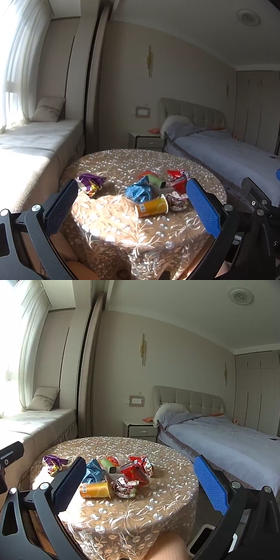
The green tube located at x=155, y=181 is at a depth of 42.9 centimeters.
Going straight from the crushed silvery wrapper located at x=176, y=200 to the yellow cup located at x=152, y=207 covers 8.4 centimeters.
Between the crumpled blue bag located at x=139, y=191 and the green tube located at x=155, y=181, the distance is 7.3 centimeters.
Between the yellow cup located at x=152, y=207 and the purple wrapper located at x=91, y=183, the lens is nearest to the yellow cup.
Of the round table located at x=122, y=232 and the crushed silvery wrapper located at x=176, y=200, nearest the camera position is the round table.
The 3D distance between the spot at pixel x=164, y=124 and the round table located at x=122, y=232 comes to 184.9 centimeters.
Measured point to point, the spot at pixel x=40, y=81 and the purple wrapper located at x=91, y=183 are 169.8 centimeters apart.
